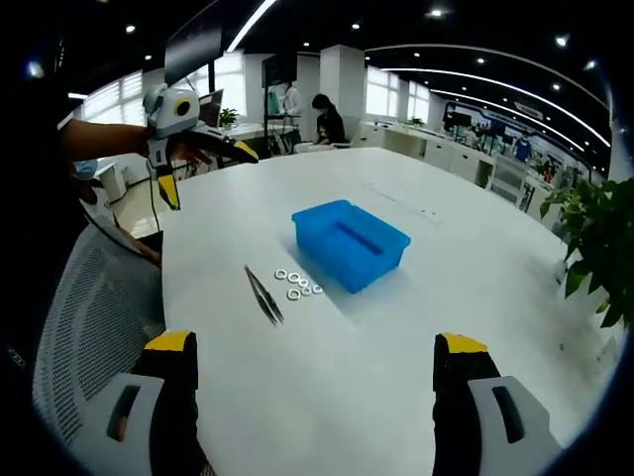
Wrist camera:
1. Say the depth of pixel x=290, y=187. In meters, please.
0.587
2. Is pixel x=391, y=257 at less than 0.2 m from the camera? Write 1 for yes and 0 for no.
0
